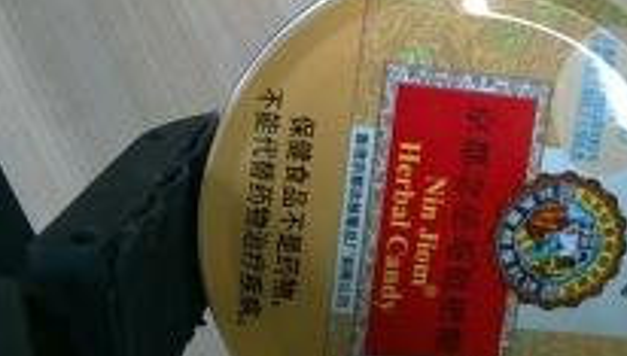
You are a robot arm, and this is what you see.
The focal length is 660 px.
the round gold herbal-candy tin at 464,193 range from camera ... 77 mm
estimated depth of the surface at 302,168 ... 79 mm
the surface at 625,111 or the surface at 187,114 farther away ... The surface at 187,114
